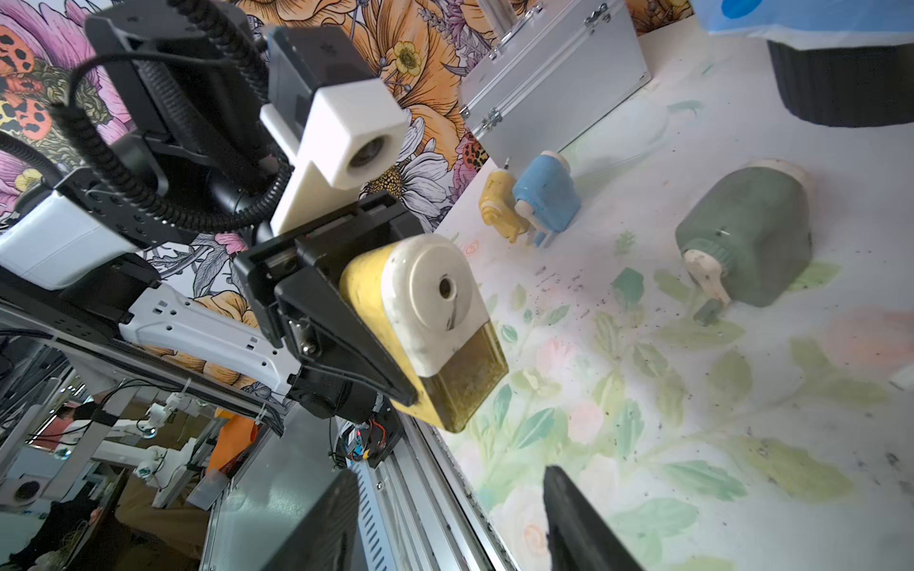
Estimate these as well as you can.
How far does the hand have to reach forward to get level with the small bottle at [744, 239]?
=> 148 millimetres.
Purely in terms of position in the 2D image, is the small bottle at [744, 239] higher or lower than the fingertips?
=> Higher.
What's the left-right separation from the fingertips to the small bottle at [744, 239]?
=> Right 197 millimetres.
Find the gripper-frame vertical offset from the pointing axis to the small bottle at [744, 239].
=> Up 25 millimetres.
